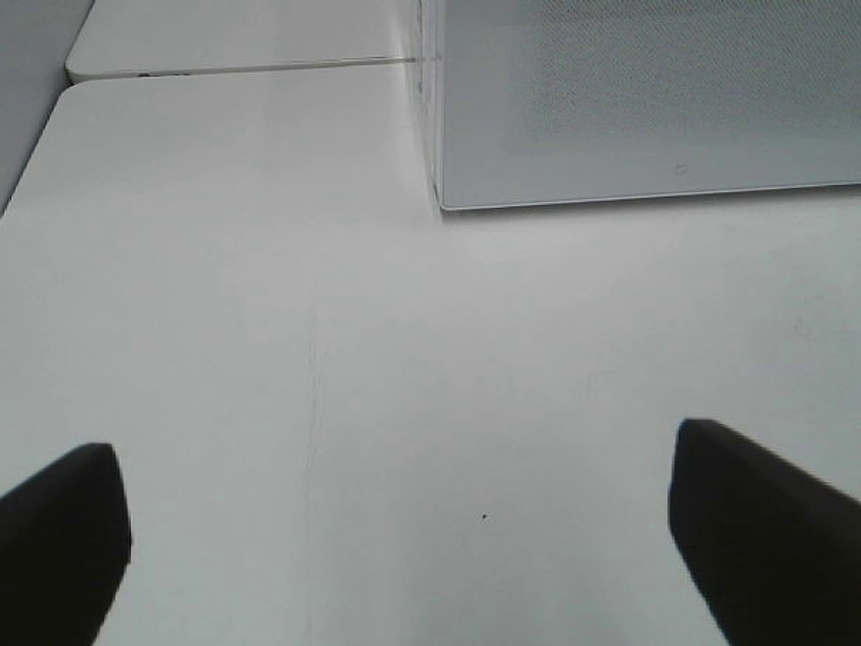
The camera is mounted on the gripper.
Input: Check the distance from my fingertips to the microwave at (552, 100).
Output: Estimated at 39.0cm.
